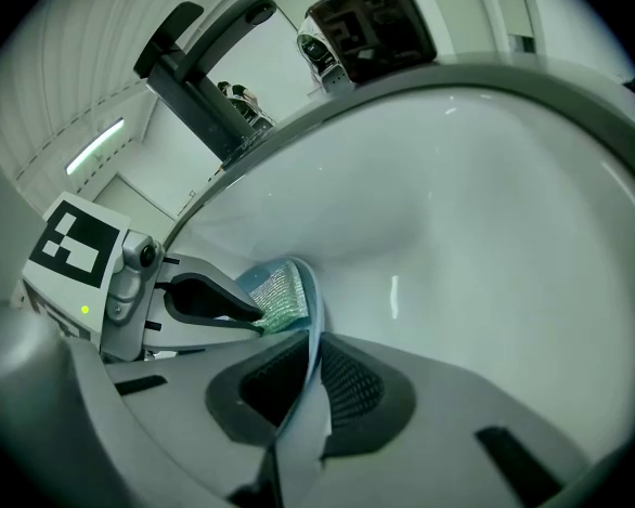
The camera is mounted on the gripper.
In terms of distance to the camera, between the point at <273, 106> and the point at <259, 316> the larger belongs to the point at <273, 106>.
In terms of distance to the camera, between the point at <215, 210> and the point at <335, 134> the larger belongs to the point at <215, 210>.
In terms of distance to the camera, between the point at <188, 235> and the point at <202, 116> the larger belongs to the point at <188, 235>.
